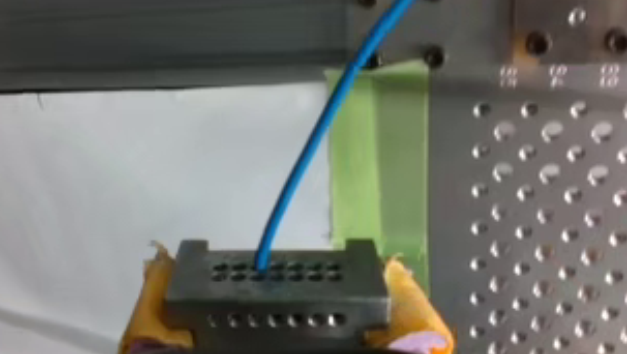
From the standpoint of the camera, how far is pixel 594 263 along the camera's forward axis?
30.1 centimetres

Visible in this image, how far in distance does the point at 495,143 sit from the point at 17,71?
292 millimetres

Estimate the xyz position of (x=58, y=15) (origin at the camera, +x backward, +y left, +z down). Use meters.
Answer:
(-0.363, 0.150, -0.095)

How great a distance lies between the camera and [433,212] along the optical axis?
319mm

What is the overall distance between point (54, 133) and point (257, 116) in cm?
14.4

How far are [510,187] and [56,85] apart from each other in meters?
0.27

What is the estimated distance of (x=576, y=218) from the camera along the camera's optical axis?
296 mm

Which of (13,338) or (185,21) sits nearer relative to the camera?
(185,21)

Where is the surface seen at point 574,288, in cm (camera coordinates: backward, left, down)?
(-30.8, -12.4, 5.4)

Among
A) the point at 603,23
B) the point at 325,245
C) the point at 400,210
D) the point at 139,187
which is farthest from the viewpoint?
the point at 139,187

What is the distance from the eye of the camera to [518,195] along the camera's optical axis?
0.30 metres

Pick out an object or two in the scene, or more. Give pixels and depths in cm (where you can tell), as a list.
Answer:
- worktop (570, 245): 30.1 cm
- blue cable (317, 141)
- white sheet (81, 191): 39.6 cm
- grey connector (276, 280)

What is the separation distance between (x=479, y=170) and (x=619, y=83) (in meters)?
0.07

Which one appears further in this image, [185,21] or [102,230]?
[102,230]

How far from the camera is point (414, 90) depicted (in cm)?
30.1

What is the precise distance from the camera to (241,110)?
0.34 meters

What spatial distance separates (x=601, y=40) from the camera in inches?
10.42

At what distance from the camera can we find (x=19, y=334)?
475mm
